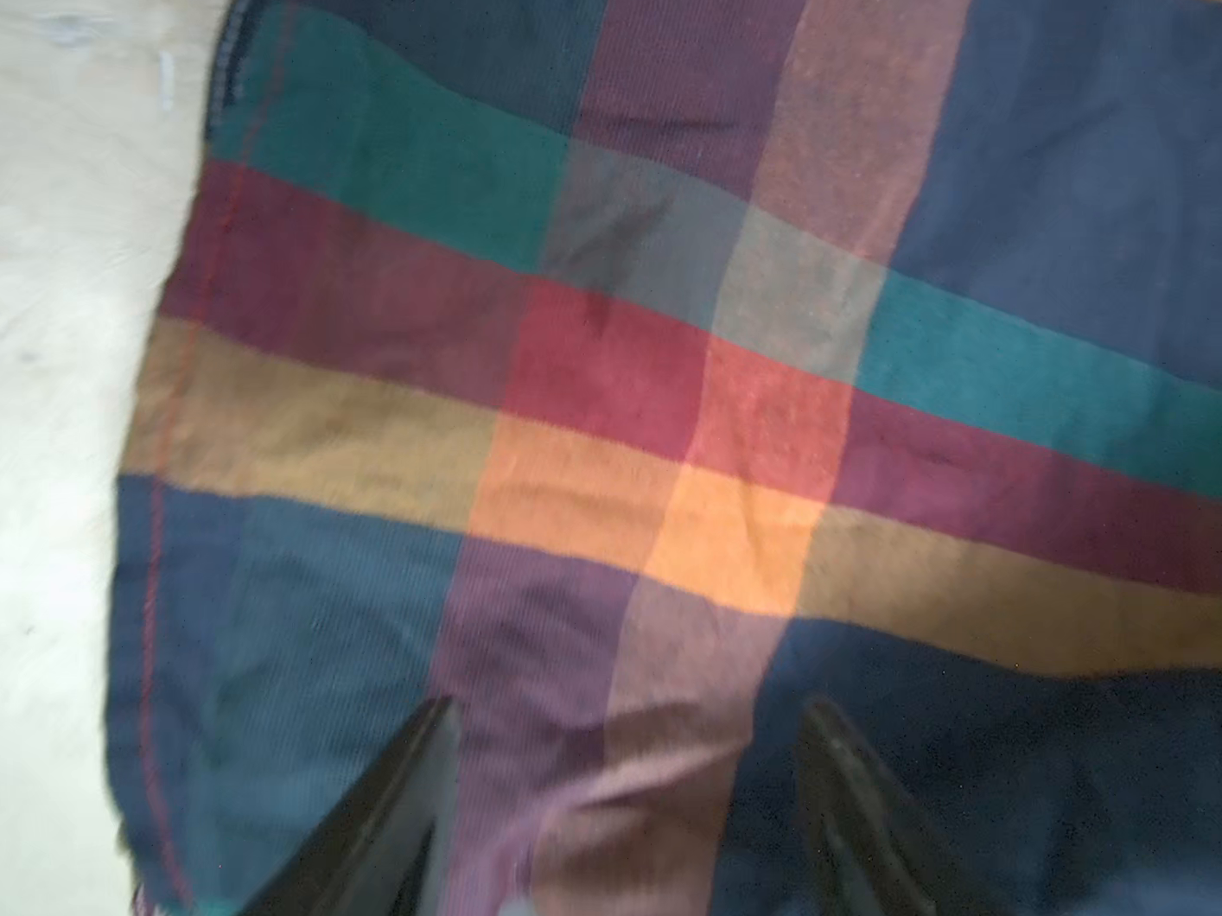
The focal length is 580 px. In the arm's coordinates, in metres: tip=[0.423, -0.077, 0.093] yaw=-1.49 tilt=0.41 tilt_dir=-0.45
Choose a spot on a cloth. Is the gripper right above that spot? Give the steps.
Cloth: pixel (839, 298)
Spot straight below the gripper: (563, 560)
Error right in the image ≈ 0.083 m
Error up in the image ≈ 0.071 m
Image right, in the arm's axes = (cos(yaw), sin(yaw)) = (cos(-1.49), sin(-1.49)) = (0.081, -0.997)
Image up, in the arm's axes = (-sin(yaw), cos(yaw)) = (0.997, 0.081)
Move = error right × image right + error up × image up = 0.083 × (0.081, -0.997) + 0.071 × (0.997, 0.081) = (0.078, -0.077) m
Target = tip + move = (0.423, -0.077) + (0.078, -0.077) = (0.501, -0.154) m
Distance to move = √(0.078² + (-0.077)²) = 0.110 m
Lined up (within 0.02 m)? 0.110 ≥ 0.02, so no
